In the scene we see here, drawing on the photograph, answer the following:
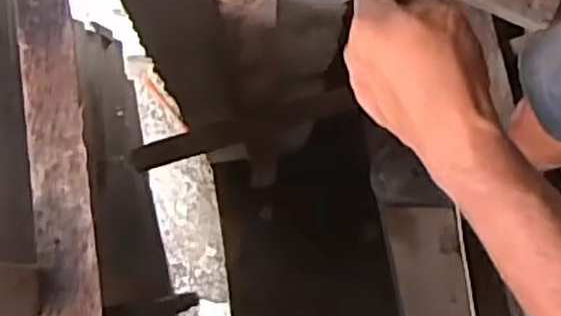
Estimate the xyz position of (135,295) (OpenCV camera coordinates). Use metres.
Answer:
(-0.285, 0.264, 1.479)

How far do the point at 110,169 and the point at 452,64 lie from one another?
45.93 inches

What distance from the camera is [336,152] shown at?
2.285 metres

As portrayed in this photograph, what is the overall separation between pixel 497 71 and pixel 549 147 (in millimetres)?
317

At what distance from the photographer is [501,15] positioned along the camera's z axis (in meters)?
1.296

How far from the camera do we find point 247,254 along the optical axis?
223.9cm

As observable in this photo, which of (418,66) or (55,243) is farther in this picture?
(55,243)

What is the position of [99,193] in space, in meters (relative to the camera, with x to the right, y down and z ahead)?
(-0.354, 0.066, 1.448)

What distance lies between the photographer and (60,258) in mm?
642

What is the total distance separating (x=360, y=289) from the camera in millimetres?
2243

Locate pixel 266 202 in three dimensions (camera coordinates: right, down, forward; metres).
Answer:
(-0.044, 0.130, 2.266)

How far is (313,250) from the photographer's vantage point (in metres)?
2.258

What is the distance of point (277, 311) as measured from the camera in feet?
7.264

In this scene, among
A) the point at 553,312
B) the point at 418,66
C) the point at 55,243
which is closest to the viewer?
the point at 553,312

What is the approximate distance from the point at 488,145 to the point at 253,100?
102.4 centimetres

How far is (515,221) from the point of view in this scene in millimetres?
372

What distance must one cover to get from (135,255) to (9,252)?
0.785m

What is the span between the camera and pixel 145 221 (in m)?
1.524

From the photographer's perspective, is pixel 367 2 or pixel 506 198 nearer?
pixel 506 198

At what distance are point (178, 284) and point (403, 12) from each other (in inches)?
87.60

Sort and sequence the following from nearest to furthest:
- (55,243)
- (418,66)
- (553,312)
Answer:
(553,312) → (418,66) → (55,243)

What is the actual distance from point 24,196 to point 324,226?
5.180 feet
